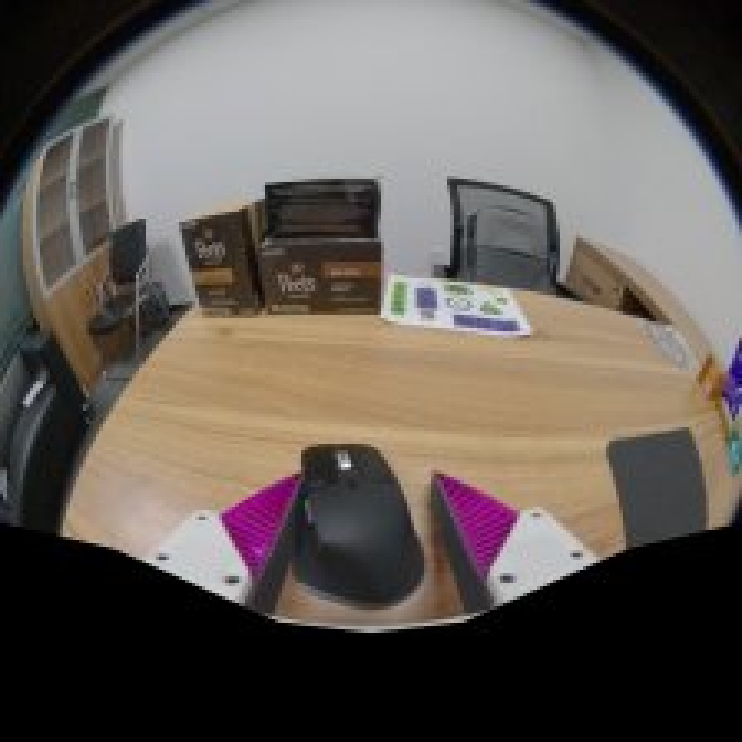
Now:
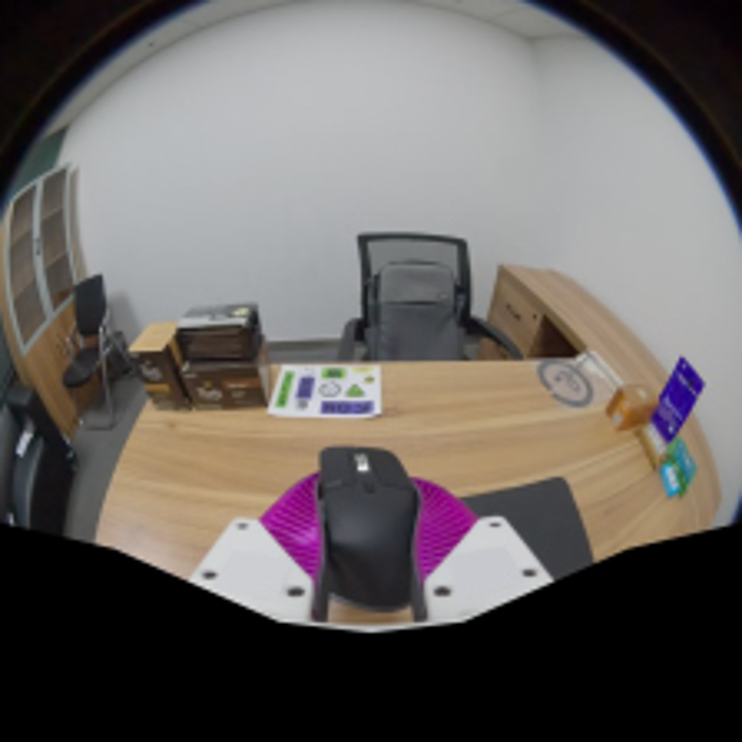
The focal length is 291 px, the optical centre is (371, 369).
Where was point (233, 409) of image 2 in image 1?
[327, 312]
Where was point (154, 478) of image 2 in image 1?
[184, 401]
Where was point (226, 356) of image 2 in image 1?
[336, 227]
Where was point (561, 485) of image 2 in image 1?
[687, 436]
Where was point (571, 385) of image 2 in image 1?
[671, 348]
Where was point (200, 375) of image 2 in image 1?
[288, 253]
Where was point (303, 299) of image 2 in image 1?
hidden
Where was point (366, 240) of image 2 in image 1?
[455, 184]
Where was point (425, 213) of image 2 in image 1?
[501, 179]
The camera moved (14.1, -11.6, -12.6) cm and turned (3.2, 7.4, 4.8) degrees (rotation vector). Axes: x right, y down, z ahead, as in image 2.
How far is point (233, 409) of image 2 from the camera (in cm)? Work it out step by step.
In image 1: (327, 312)
Lens distortion: too large to triangulate
Depth ~ 47.9 cm
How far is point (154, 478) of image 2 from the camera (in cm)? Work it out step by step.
In image 1: (184, 401)
Lens distortion: too large to triangulate
Depth ~ 34.6 cm
